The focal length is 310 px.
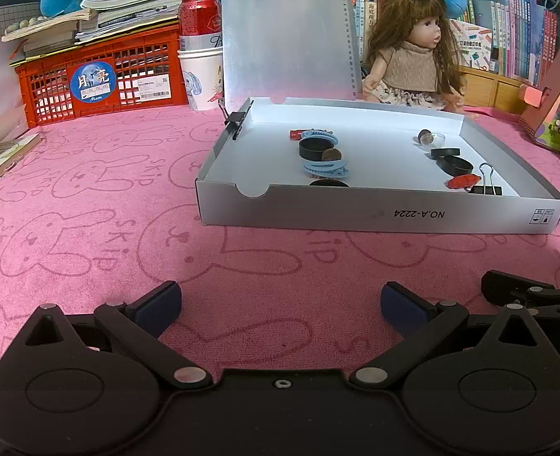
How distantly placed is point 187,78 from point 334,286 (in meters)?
0.40

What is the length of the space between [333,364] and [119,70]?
1.818 ft

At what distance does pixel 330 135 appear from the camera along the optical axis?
0.995 feet

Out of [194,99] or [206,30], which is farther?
[194,99]

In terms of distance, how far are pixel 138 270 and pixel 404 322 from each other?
0.15 metres

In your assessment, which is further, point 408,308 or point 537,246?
point 537,246

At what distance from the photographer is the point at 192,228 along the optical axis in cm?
20.8

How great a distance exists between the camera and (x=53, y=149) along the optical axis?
35.0 centimetres

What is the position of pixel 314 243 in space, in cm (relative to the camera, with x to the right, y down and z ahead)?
(2.2, 1.0, 19.7)

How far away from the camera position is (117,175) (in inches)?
10.78

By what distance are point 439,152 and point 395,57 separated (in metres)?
0.24

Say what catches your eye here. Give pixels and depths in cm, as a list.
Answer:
- red plastic crate [97,74]: 44.1 cm

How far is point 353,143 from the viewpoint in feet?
1.06

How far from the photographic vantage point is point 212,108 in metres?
0.46

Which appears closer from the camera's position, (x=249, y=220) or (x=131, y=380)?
(x=131, y=380)

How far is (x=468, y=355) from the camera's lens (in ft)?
0.20

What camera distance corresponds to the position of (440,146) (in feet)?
1.09

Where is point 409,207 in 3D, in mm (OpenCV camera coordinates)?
(84, -13, 189)
